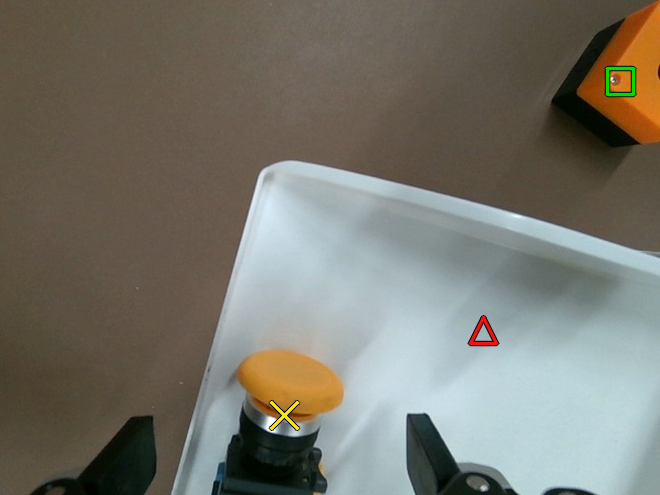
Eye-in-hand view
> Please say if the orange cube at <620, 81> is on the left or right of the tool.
Right
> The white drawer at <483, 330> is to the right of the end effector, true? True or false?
True
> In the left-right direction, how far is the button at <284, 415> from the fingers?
Right: 0.2 cm
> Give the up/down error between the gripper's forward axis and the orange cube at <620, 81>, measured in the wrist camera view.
Up: 17.8 cm
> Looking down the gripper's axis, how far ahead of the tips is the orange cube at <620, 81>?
Around 17.0 cm
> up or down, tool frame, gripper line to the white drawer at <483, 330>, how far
Up: 3.3 cm
